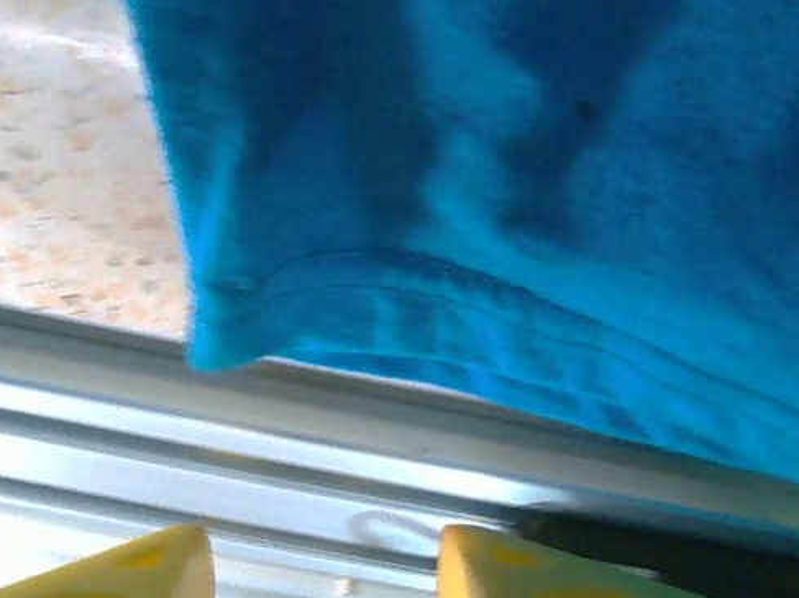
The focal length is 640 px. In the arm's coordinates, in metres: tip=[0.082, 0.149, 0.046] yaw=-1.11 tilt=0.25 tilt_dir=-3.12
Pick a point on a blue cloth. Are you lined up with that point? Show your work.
Blue cloth: pixel (507, 161)
Where the gripper would land: (344, 383)
Error right in the image ≈ 0.023 m
Error up in the image ≈ 0.046 m
Image right, in the arm's axes = (cos(yaw), sin(yaw)) = (cos(-1.11), sin(-1.11)) = (0.445, -0.896)
Image up, in the arm's axes = (-sin(yaw), cos(yaw)) = (0.896, 0.445)
Move = error right · image right + error up · image up = 0.023 · (0.445, -0.896) + 0.046 · (0.896, 0.445) = (0.051, 0.000) m
New position = tip + move = (0.082, 0.149) + (0.051, 0.000) = (0.133, 0.149) m
Length of the move = √(0.051² + 0.000²) = 0.051 m
Lined up (within 0.02 m)? 0.051 ≥ 0.02, so no
